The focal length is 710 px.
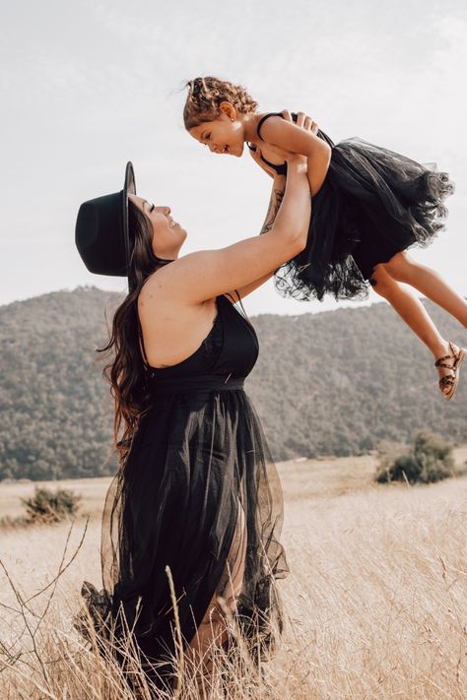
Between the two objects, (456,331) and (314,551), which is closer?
(314,551)

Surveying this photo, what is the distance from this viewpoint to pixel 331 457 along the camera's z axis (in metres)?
44.7

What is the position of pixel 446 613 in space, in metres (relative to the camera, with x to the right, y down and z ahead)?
(0.78, 0.97, 2.62)

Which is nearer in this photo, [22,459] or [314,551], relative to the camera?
[314,551]

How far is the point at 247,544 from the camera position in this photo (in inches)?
102

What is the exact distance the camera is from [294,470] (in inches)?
1389

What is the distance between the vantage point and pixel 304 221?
2494 millimetres

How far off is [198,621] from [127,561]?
36 centimetres

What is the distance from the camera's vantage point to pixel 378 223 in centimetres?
326

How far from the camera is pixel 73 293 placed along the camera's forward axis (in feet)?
262

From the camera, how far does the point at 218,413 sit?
2.51 meters

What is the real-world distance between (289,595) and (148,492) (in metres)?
1.93

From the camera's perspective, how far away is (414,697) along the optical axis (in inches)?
83.7

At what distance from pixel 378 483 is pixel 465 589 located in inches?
654

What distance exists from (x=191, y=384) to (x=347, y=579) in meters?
2.38

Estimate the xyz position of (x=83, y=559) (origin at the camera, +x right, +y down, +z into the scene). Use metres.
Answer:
(-1.63, 2.27, 7.70)

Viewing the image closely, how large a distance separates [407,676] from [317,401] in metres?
54.2

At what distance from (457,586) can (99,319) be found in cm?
7047

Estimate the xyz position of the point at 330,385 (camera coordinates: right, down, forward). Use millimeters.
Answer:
(8106, 2962, 59469)

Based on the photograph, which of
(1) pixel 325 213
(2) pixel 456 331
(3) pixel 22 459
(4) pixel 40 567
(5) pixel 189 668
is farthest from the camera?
(2) pixel 456 331

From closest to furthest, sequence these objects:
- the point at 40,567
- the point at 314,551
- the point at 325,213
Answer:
the point at 325,213
the point at 314,551
the point at 40,567

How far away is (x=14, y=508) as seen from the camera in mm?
27719

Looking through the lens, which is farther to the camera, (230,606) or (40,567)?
(40,567)
